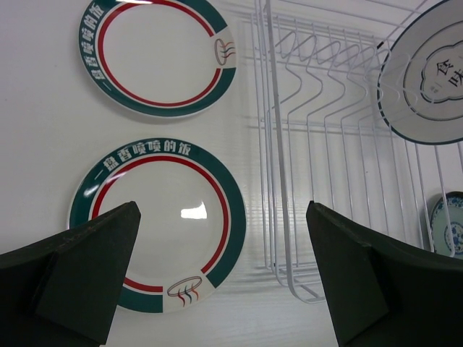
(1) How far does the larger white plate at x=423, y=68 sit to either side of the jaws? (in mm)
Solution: That's 274 mm right.
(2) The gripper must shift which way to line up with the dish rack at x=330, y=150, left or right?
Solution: right
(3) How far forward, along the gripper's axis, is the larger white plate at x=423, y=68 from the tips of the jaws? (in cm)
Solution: Roughly 28.1 cm.
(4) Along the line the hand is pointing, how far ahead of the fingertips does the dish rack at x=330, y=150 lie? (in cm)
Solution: 22.5 cm forward.
